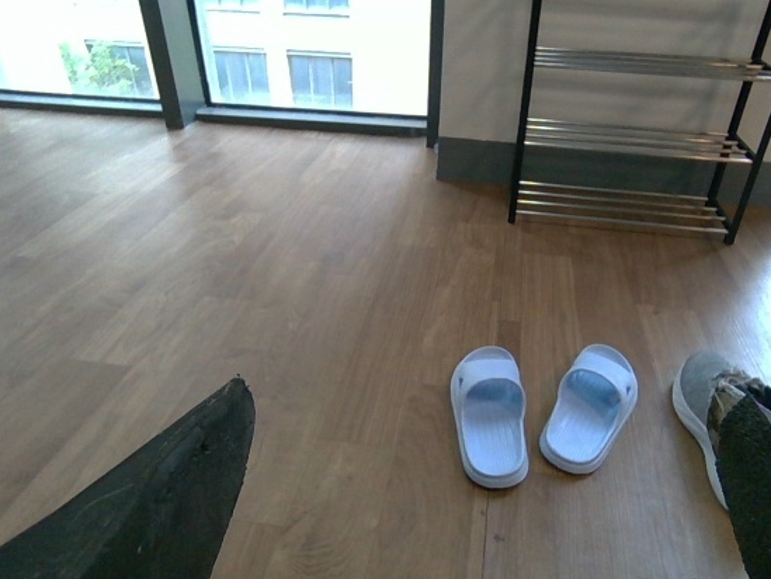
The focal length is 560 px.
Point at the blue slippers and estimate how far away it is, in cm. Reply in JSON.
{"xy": [590, 406], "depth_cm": 77.1}
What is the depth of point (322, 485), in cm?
69.1
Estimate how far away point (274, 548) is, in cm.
62.0
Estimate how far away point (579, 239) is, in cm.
123.4
